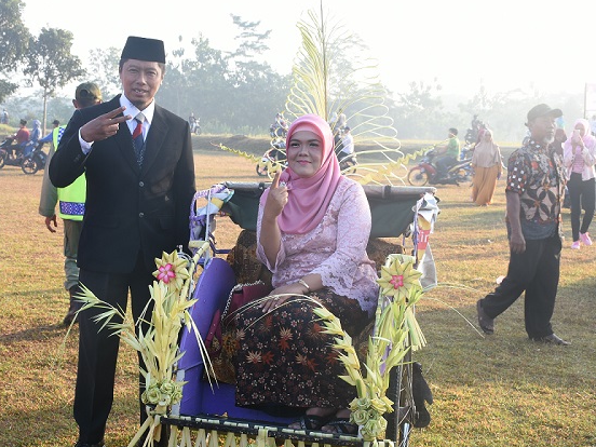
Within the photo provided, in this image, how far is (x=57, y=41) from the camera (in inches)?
1628

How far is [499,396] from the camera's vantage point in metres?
4.53

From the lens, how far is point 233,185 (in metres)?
3.87

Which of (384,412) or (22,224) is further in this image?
(22,224)

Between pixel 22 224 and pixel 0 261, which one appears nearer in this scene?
pixel 0 261

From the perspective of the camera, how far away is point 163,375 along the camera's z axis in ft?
8.94

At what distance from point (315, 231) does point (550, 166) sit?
2.78 metres

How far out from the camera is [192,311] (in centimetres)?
312

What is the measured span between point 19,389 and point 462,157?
17.4 meters

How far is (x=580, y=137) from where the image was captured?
10.1 metres

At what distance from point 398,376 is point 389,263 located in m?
0.46

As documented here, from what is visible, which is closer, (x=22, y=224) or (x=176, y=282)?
(x=176, y=282)

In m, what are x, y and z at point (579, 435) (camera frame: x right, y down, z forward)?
(1.58, 1.19, 3.97)

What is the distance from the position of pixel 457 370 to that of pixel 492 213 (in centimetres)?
937

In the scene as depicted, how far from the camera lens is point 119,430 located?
12.5 feet

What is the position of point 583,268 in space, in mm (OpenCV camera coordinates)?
(3536, 556, 8747)

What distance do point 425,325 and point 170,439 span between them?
379cm

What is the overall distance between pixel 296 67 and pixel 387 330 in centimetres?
232

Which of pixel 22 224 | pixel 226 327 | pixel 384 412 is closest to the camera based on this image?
pixel 384 412

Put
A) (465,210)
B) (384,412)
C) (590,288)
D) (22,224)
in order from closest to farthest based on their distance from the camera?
(384,412) → (590,288) → (22,224) → (465,210)

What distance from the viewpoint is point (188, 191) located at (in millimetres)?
3582

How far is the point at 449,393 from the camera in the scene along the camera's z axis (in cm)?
455

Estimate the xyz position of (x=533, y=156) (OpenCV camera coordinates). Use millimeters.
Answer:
(1837, -527, 5478)
